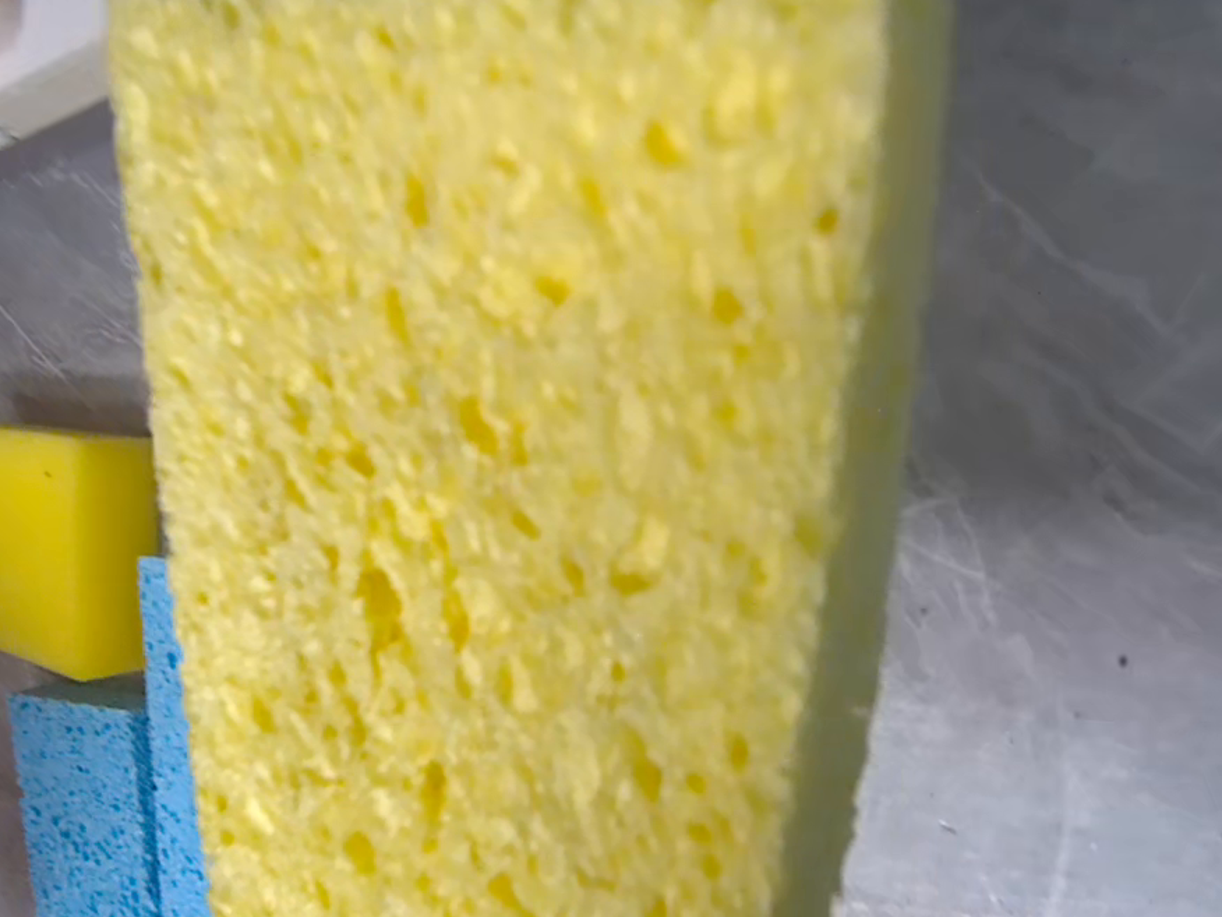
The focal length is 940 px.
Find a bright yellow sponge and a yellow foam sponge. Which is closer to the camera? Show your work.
Bright yellow sponge: pixel (530, 205), depth ≈ 6.6 cm
Yellow foam sponge: pixel (55, 531), depth ≈ 29.2 cm
Compare the depths: 6.6 < 29.2
Closer: bright yellow sponge
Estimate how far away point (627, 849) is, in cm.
7.9
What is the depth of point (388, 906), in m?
0.099
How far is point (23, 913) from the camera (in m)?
0.388
